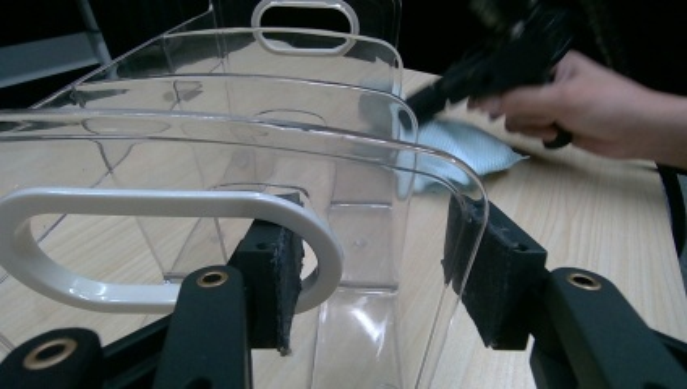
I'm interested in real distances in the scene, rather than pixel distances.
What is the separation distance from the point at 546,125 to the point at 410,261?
17.1 centimetres

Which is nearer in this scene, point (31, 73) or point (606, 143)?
point (606, 143)

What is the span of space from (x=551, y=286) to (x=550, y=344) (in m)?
0.011

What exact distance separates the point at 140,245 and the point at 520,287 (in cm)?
24.6

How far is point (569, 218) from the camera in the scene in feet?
0.903

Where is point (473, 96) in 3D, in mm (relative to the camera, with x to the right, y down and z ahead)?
(101, -76, 271)

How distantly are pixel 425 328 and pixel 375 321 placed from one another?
28 mm

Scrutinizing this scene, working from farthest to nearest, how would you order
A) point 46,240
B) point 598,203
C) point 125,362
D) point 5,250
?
1. point 598,203
2. point 46,240
3. point 5,250
4. point 125,362

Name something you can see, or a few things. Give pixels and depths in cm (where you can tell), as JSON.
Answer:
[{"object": "cloth", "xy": [470, 146], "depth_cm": 31.2}, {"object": "organizer", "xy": [243, 122]}]

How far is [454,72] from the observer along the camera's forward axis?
0.291m

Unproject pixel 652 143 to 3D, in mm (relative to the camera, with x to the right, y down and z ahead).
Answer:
(232, -39, 262)

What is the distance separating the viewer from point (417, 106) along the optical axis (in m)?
0.295

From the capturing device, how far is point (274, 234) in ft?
0.259

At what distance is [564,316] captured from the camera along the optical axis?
0.060 m

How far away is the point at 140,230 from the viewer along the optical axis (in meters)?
0.253

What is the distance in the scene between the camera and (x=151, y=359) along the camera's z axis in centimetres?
6.2

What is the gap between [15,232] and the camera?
82 mm

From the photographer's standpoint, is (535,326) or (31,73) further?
(31,73)
